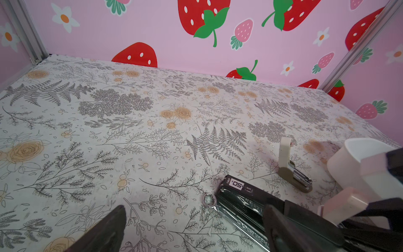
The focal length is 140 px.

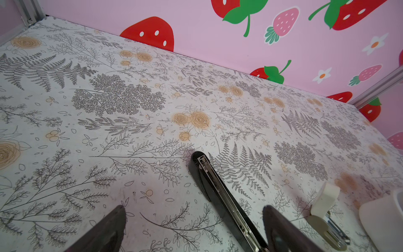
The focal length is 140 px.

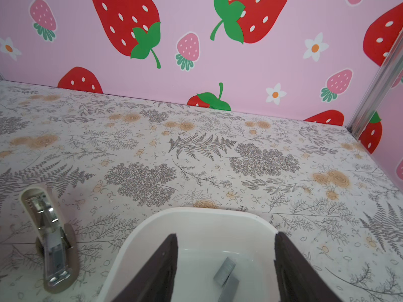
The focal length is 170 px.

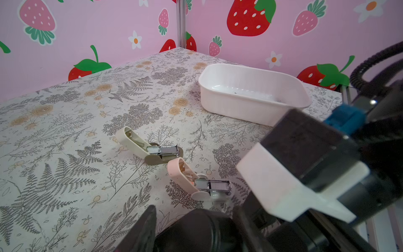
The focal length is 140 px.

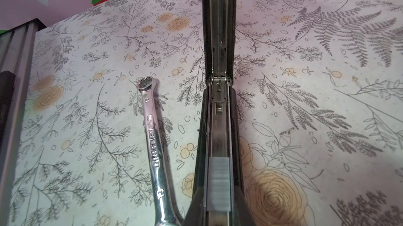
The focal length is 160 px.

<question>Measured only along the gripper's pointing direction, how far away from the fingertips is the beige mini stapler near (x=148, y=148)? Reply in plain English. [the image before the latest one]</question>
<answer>The beige mini stapler near (x=148, y=148) is 14.5 cm ahead.</answer>
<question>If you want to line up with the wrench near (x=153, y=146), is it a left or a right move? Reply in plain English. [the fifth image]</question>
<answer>I'm going with left.</answer>
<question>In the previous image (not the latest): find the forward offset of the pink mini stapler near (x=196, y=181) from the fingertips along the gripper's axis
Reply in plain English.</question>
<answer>9.2 cm or so.</answer>
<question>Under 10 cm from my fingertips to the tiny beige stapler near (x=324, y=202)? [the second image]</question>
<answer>No</answer>
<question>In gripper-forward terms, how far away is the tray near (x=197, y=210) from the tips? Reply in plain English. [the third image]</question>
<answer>That'd be 7.9 cm.</answer>
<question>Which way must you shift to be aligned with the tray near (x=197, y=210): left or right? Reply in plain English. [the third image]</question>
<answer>The tray near (x=197, y=210)? left.</answer>
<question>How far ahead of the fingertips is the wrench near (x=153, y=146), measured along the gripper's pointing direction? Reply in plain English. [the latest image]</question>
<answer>Roughly 4.5 cm.</answer>
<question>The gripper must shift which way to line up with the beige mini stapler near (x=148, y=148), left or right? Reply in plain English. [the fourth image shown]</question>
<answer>Left, I think.</answer>
